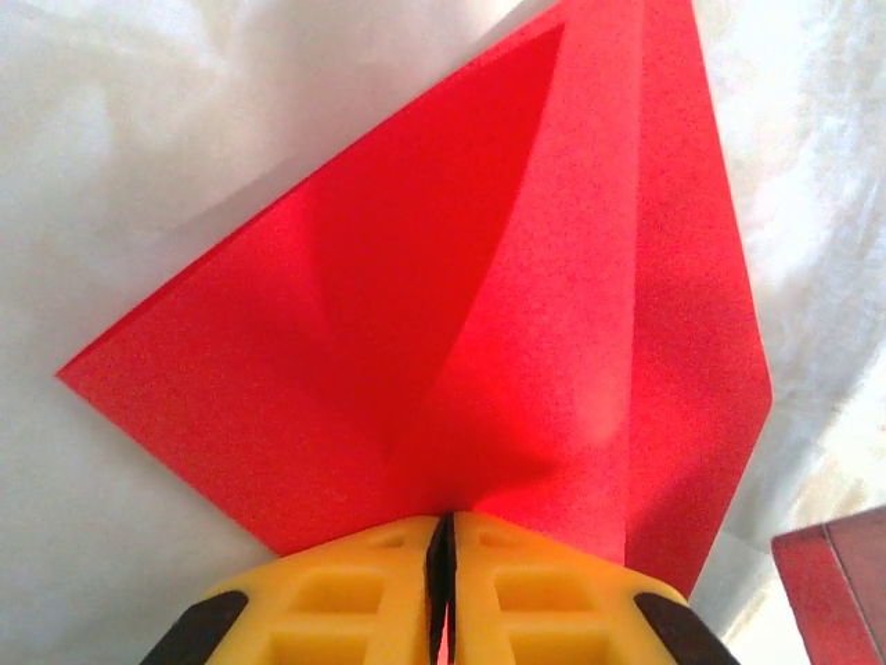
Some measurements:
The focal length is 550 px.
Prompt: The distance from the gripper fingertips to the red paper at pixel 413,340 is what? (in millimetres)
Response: Something like 38 mm.

